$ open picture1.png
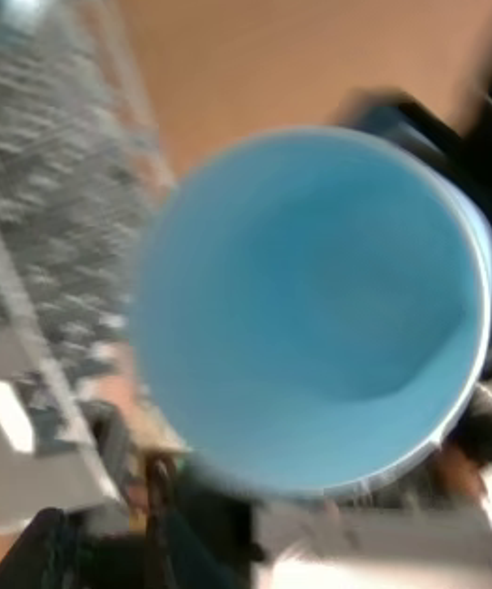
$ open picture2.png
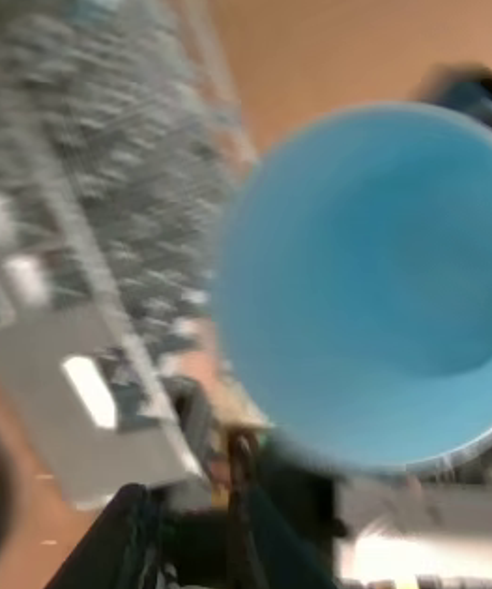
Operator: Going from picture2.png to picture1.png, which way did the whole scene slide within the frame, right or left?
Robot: left
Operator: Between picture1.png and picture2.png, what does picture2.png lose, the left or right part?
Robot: right
